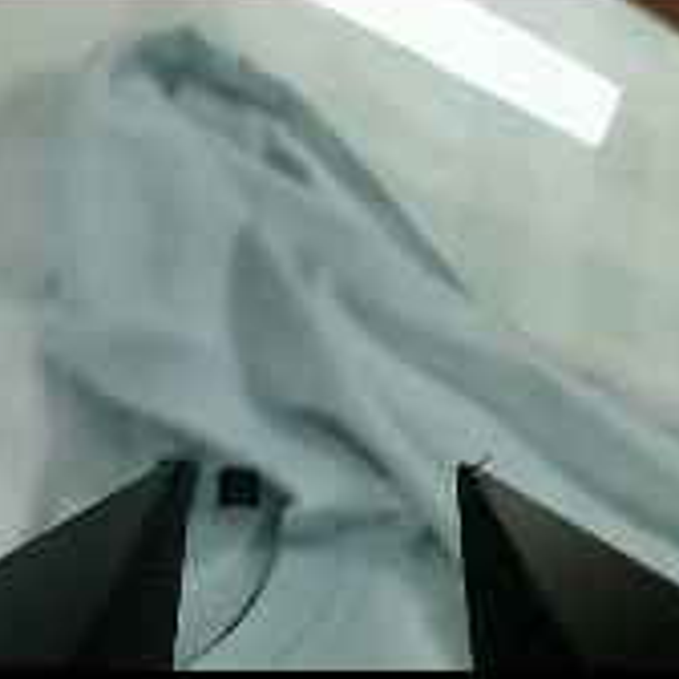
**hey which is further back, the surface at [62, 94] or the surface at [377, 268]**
the surface at [377, 268]

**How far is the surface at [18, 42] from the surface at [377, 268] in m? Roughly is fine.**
about 0.15 meters

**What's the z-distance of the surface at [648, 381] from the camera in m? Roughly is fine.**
about 0.47 meters

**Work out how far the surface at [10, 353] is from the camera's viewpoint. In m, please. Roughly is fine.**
about 0.30 meters

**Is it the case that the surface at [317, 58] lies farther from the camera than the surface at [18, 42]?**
yes

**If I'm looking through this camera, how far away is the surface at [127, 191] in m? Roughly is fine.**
about 0.33 meters

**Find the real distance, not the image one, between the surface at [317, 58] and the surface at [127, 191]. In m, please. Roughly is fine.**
about 0.10 meters

